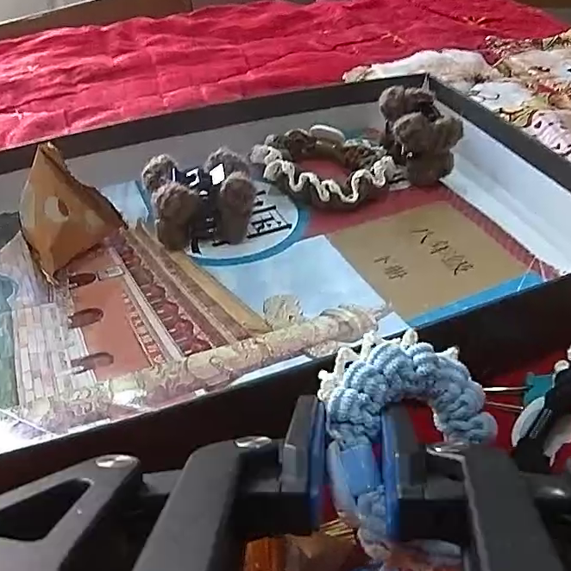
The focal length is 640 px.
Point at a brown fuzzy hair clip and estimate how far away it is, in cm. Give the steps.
Pixel: (207, 200)
Edge pixels: (151, 204), (255, 192)
Size in pixels = sqrt((255 - 151)^2 + (204 - 192)^2) = 105 px
True size ≈ 4.9 cm
Depth = focal length * true size / size in pixels = 640 * 4.9 / 105 = 29.9 cm
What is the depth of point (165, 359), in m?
0.243
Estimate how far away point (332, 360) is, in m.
0.199
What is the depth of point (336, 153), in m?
0.368
